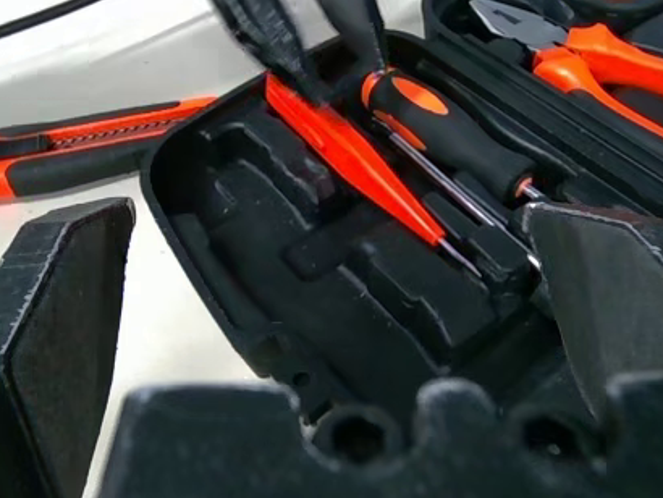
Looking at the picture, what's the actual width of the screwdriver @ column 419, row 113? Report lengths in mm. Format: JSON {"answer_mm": 22}
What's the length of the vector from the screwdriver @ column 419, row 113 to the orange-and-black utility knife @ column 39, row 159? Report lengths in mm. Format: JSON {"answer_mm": 160}
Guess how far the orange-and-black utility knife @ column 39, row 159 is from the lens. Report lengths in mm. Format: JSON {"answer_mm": 277}
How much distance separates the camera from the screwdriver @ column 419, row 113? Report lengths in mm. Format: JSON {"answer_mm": 250}
